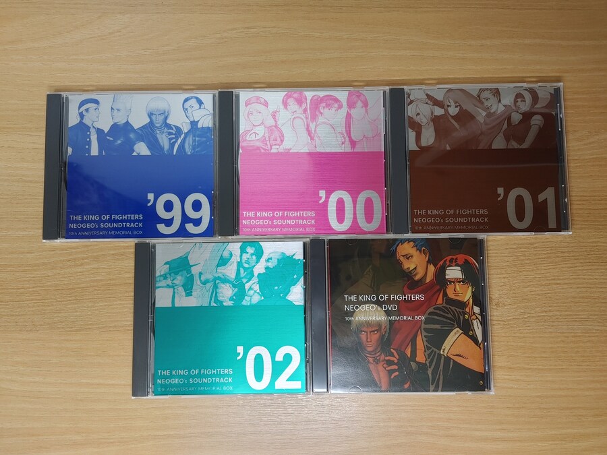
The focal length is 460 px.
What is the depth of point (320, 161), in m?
0.374
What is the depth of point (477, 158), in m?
0.372
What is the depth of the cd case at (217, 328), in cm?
37.1
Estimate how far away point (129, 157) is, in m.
0.376
